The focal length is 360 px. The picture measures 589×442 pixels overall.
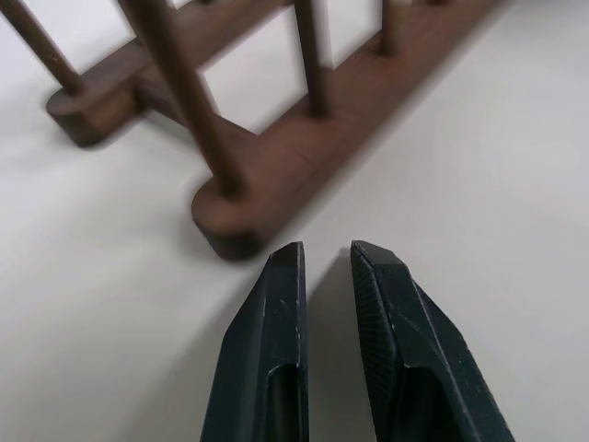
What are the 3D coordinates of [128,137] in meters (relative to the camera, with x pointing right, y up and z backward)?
(-0.077, 0.039, -0.166)

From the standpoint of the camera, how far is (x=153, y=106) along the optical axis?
0.17 meters

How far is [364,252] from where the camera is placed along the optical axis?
8.6 cm

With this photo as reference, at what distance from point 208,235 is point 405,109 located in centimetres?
9.2

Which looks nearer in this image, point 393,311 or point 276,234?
point 393,311

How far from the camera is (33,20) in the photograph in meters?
0.14

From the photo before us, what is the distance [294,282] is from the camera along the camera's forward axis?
2.92 inches

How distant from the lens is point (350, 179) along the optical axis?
127mm

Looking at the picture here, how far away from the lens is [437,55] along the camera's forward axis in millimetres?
145

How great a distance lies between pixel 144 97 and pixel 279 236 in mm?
100

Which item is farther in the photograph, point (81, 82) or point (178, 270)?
point (81, 82)

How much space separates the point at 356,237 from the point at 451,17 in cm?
10.6

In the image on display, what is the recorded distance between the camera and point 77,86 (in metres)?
0.16

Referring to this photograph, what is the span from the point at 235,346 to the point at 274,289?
1.4cm

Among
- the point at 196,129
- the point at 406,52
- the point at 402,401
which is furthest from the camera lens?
the point at 406,52

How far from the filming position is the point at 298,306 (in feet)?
0.23

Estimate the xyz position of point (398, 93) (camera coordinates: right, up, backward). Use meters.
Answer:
(0.039, 0.048, -0.134)

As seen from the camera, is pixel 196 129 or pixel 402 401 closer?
pixel 402 401

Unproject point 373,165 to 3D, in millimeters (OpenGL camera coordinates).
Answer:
(28, 20, -129)

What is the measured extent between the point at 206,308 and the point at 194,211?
0.096 ft

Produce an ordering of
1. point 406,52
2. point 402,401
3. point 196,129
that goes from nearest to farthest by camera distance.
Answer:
point 402,401, point 196,129, point 406,52

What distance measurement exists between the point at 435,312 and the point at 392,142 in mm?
82

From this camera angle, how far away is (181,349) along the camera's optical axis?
0.326 ft
